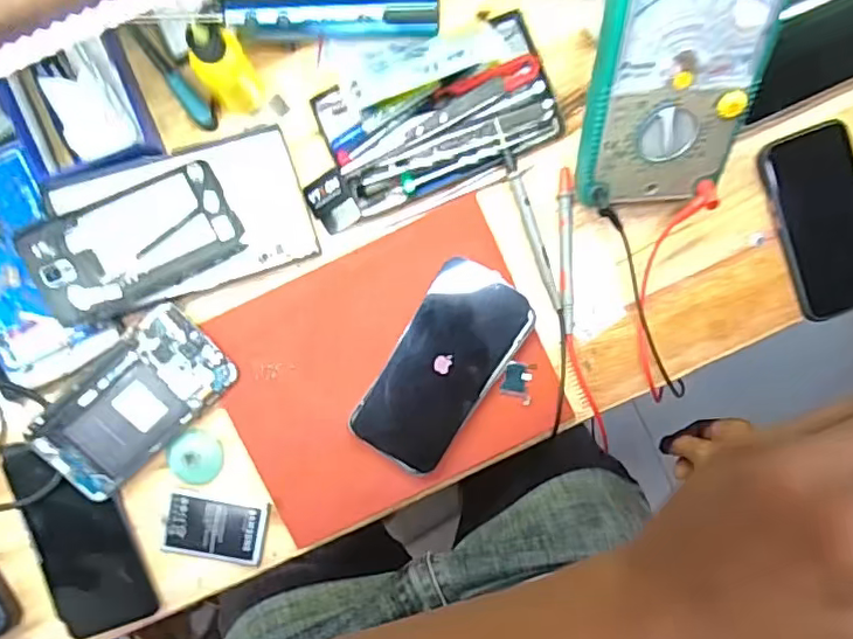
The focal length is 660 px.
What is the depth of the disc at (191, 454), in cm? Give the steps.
Opposite edges: (166, 457), (224, 457)
Real size parallel to the image plane ≈ 4.6 cm
Size in the image = 224 - 166 = 58 px
Depth = focal length * real size / size in the image = 660 * 4.6 / 58 = 52.3 cm
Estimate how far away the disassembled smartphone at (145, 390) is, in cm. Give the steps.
Opposite edges: (53, 471), (205, 334)
Real size parallel to the image plane ≈ 15.6 cm
Size in the image = sqrt((205 - 53)^2 + (471 - 334)^2) = 205 px
Depth = focal length * real size / size in the image = 660 * 15.6 / 205 = 50.2 cm
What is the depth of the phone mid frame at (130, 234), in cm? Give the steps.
Opposite edges: (39, 291), (225, 196)
Real size parallel to the image plane ≈ 15.4 cm
Size in the image = sqrt((225 - 39)^2 + (291 - 196)^2) = 209 px
Depth = focal length * real size / size in the image = 660 * 15.4 / 209 = 48.6 cm
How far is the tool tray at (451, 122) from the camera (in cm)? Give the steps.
Opposite edges: (304, 192), (553, 91)
Real size parallel to the image plane ≈ 20.2 cm
Size in the image = sqrt((553 - 304)^2 + (192 - 91)^2) = 269 px
Depth = focal length * real size / size in the image = 660 * 20.2 / 269 = 49.6 cm
